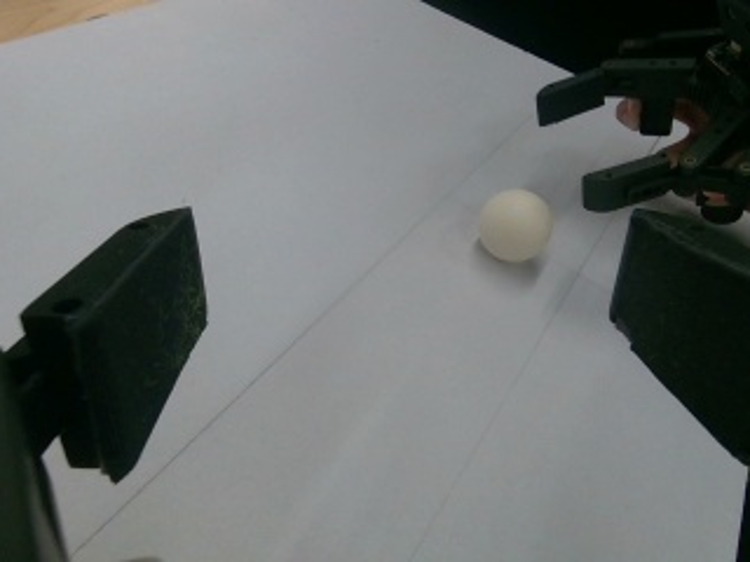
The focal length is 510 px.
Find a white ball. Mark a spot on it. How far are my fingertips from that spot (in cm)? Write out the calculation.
Where the fingertips would meet: at (399, 259), depth ≈ 10.8 cm
White ball: at (516, 218), depth ≈ 26.8 cm
Forward = object depth - fingertip depth = 26.8 - 10.8 = 16.0 cm
Right of the fingertips ≈ 6.9 cm
Down from the fingertips ≈ -2.8 cm
Total distance = sqrt(forward^2 + right^2 + down^2) = sqrt(16.0^2 + 6.9^2 + (-2.8)^2) = 17.6 cm
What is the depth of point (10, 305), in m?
0.219
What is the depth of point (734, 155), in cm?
23.9
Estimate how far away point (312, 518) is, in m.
0.187
